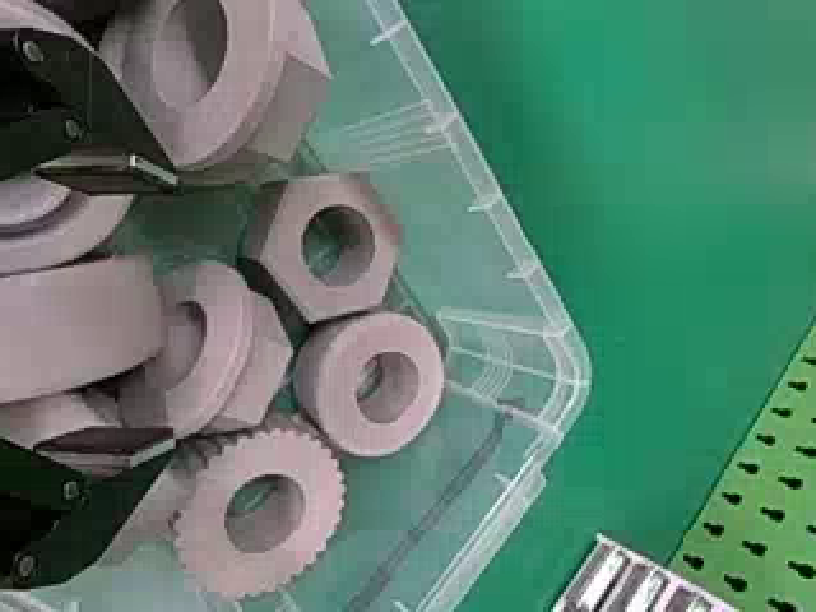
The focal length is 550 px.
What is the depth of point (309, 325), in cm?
38.8
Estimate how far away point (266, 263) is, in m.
0.316
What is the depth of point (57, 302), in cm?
22.4
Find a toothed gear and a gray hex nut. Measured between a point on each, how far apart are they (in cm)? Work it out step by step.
Toothed gear: at (251, 549), depth ≈ 33.5 cm
Gray hex nut: at (330, 200), depth ≈ 33.2 cm
Gap in the image plane ≈ 21.8 cm
Depth gap = 33.5 - 33.2 = 0.3 cm
Total distance = √(gap in the image plane² + depth gap²) = √(21.8² + 0.3²) = 21.8 cm
